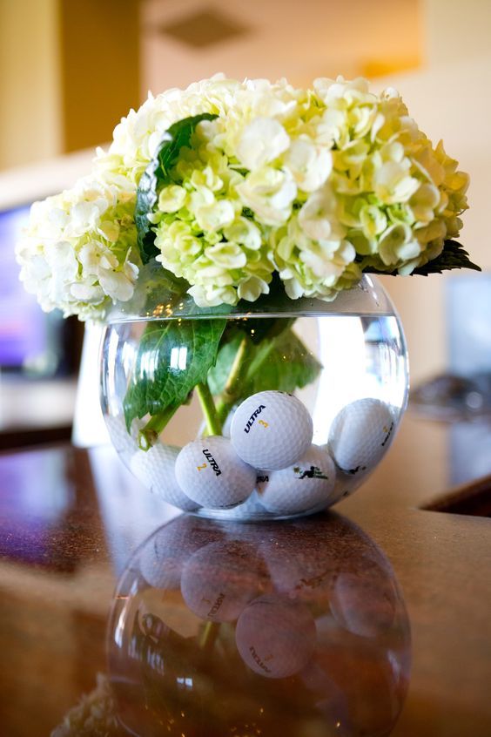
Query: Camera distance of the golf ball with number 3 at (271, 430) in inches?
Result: 23.1 inches.
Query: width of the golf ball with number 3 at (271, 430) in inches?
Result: 1.7 inches.
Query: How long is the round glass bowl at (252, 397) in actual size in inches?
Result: 6.3 inches.
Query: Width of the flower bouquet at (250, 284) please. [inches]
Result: 9.2 inches.
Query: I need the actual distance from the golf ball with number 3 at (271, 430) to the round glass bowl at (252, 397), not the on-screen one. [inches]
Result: 0.8 inches.
